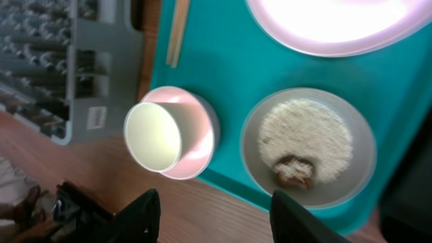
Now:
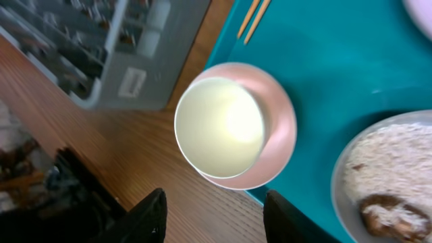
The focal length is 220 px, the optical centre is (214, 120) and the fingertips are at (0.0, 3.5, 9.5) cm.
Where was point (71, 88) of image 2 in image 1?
[53, 132]
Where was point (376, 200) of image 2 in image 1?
[281, 161]
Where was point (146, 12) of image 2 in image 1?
[91, 63]
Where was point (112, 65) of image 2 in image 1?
[76, 108]
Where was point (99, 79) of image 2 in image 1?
[68, 121]
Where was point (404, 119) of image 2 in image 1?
[283, 97]
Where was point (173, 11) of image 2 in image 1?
[113, 57]
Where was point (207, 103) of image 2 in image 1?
[143, 123]
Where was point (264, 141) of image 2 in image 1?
[180, 138]
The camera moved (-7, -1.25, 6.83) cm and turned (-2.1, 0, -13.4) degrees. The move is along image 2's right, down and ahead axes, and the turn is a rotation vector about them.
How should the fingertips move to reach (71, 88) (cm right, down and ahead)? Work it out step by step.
In image 1: (53, 132)
Lens distortion: small, but there's too little parallax to triangulate reliably
Depth ≈ 23.7 cm
Right of the camera = (x − centre x) × depth / focal length = (71 − 214) × 23.7 / 220 = -15.4 cm
Down from the camera = (y − centre y) × depth / focal length = (88 − 120) × 23.7 / 220 = -3.4 cm
From the fingertips = (right, down, depth) − fingertips = (-15.4, -3.4, 23.7) − (0.0, 3.5, 9.5) = (-15.4, -6.9, 14.2) cm
Between the fingers? no
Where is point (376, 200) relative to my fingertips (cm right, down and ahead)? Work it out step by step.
In image 1: (281, 161)
Lens distortion: small
Without the rotation = (281, 161) rotated by (2.1, 0, 13.4) degrees = (270, 167)
Shift in x = 270 − 376 = -106 px
Pixels from centre = 270 − 214 = 56 px
Depth = (focal length × move right − pixels from centre × move ahead) / shift = (220 × (-7) − 56 × 6.83) / (-106) = (-1540 − 382.48) / (-106) = -1922.48 / (-106) = 18.1 cm
Right of the camera ≈ 13.6 cm
Down from the camera ≈ 6.7 cm
From the fingertips = (right, down, depth) − fingertips = (13.6, 6.7, 18.1) − (0.0, 3.5, 9.5) = (13.6, 3.2, 8.6) cm
Between the fingers? no
